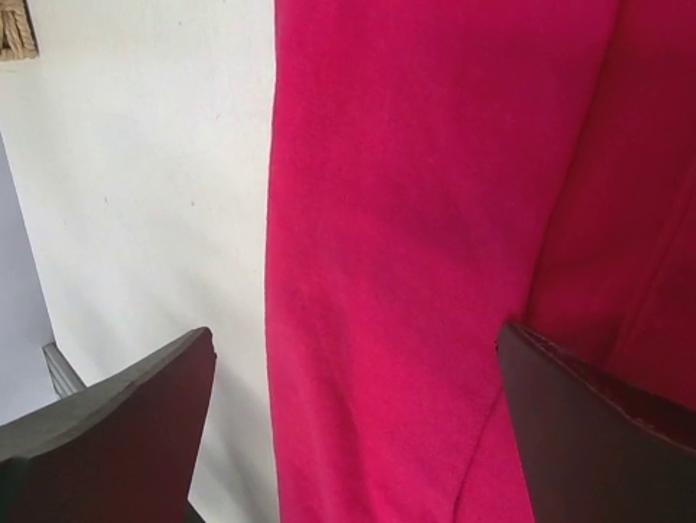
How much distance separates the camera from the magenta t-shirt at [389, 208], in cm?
Approximately 16.7 centimetres.
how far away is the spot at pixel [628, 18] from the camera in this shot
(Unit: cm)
Approximately 10.5 centimetres.
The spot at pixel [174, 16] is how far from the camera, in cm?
Approximately 24.3 centimetres.
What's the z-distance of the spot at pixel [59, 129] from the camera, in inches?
Approximately 16.6 inches.
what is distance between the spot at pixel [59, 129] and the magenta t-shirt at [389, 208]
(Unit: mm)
Approximately 349 millimetres.
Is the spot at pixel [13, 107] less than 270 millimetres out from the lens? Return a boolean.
False
